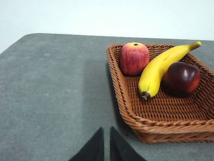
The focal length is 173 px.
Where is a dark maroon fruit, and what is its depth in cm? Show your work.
Position in the image: (181, 77)
Endpoints: (175, 94), (187, 64)
Size in pixels = √((187 − 175)² + (94 − 64)²) = 32 px
Physical size ≈ 6.1 cm
Distance from the camera = focal length × physical size ÷ size in pixels = 173 × 6.1 ÷ 32 = 33.0 cm
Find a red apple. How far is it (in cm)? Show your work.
Position in the image: (134, 57)
Endpoints: (134, 42), (134, 75)
Size in pixels = 75 − 42 = 33 px
Physical size ≈ 7.5 cm
Distance from the camera = focal length × physical size ÷ size in pixels = 173 × 7.5 ÷ 33 = 39.3 cm
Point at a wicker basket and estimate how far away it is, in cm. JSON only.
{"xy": [161, 126], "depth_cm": 21.2}
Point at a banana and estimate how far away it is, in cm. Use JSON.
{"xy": [159, 67], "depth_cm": 36.8}
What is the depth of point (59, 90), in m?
0.366
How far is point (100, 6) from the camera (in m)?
0.647
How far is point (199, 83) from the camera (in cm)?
34.2
